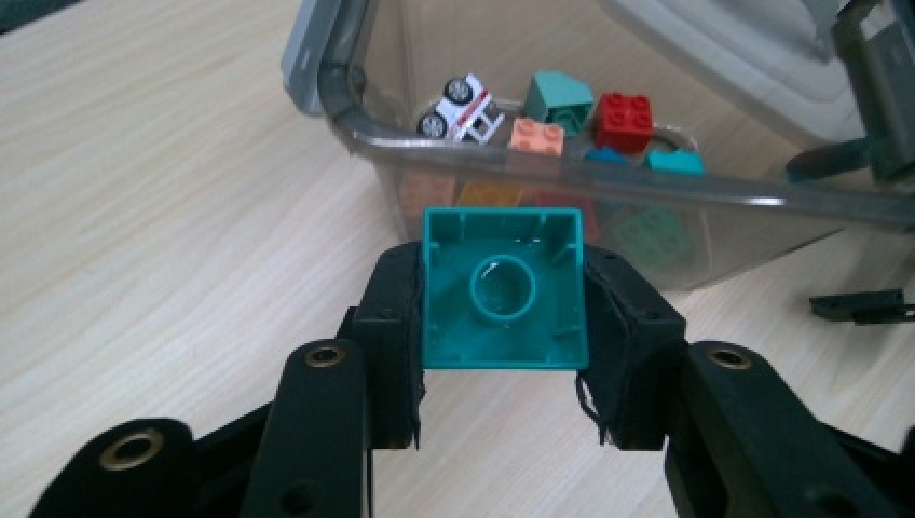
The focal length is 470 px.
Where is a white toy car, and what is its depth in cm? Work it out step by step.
Location: (458, 121)
Opposite edges: (440, 99), (490, 137)
Span in pixels = √((490 − 440)² + (137 − 99)²) = 63 px
Real span ≈ 3.6 cm
Distance = focal length × real span / span in pixels = 470 × 3.6 / 63 = 26.9 cm
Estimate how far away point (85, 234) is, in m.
0.272
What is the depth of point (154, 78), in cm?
32.0
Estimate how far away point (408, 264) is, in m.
0.097
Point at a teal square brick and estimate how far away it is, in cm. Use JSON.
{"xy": [497, 296], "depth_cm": 10.5}
